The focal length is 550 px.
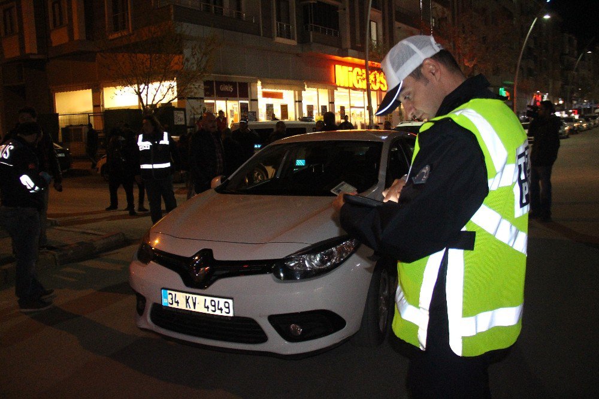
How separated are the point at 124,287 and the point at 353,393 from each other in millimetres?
3463

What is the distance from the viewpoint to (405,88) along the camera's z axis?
188 cm

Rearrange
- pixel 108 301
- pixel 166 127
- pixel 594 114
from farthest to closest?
pixel 594 114
pixel 166 127
pixel 108 301

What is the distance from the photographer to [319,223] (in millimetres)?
3912

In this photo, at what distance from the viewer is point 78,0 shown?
2675 centimetres

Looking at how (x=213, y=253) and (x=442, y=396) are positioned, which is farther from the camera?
(x=213, y=253)

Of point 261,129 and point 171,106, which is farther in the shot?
point 171,106

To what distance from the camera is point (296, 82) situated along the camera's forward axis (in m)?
30.8

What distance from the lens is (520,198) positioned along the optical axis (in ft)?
5.78

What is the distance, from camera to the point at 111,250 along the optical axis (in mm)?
8141

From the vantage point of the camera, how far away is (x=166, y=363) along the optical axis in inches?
158

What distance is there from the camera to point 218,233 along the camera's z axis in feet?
13.0

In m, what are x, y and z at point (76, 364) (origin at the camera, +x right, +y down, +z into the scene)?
(-1.65, 1.22, 4.08)

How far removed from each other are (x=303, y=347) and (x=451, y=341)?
6.38 ft

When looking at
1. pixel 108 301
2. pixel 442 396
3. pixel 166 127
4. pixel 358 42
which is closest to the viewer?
pixel 442 396

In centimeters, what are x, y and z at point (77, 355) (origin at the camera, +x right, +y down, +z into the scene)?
(-171, 120, 425)

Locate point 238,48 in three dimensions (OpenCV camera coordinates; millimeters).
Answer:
(-2955, -7351, 26750)

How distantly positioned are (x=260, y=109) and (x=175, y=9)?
25.3ft

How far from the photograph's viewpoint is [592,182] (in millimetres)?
13828

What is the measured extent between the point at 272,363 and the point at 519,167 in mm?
2743

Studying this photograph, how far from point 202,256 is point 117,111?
22965 mm

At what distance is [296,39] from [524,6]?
52598mm

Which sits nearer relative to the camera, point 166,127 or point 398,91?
point 398,91
